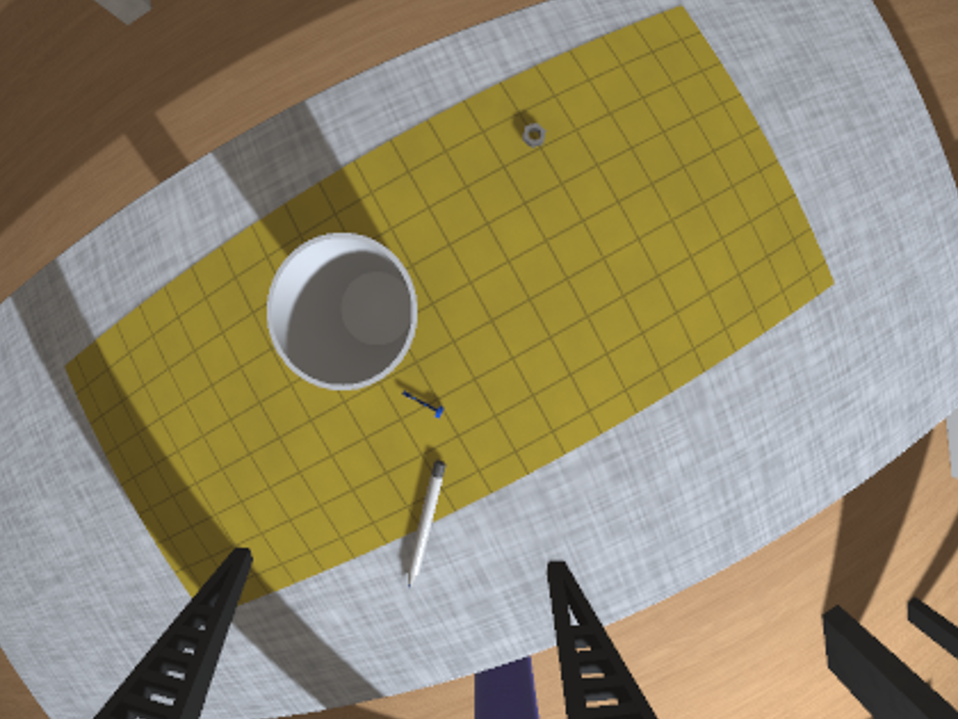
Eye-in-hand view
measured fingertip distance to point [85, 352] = 436 mm
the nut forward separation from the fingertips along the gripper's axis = 313 mm
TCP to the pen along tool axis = 203 mm
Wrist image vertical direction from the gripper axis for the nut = Up
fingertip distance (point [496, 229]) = 295 mm
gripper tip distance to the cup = 280 mm
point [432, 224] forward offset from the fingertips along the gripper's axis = 293 mm
